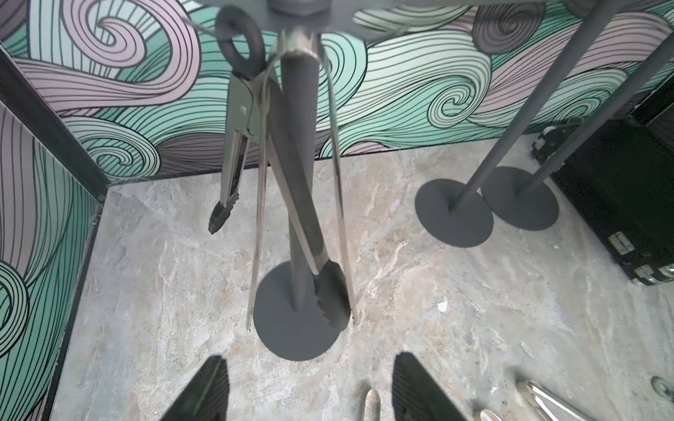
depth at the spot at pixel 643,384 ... 0.45 metres
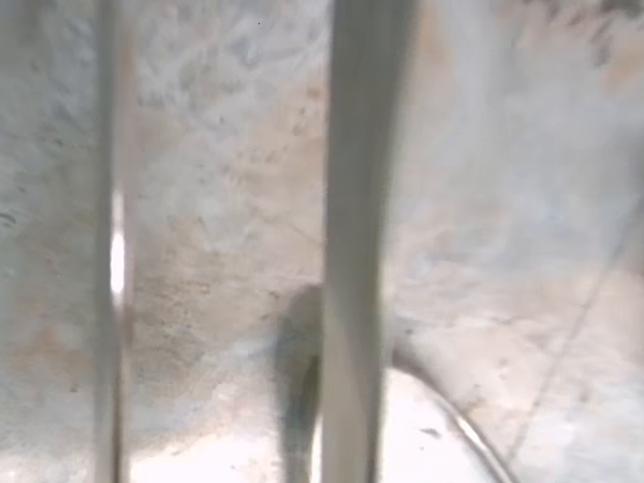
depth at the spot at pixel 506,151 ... 0.13 metres
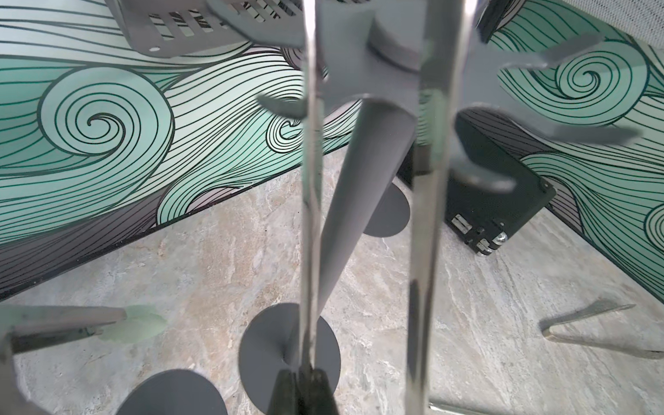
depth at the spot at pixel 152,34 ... 0.17 metres
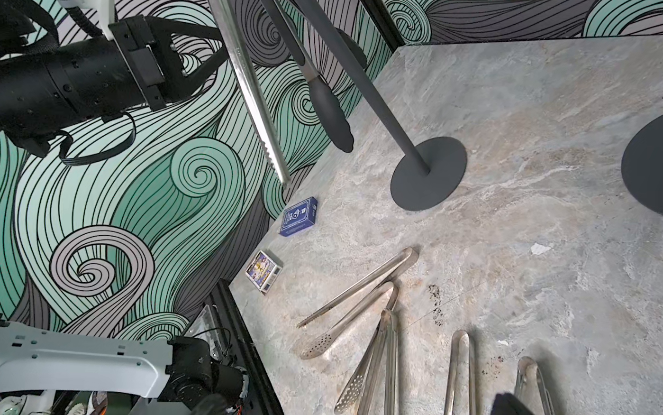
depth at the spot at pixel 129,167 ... 0.67 metres
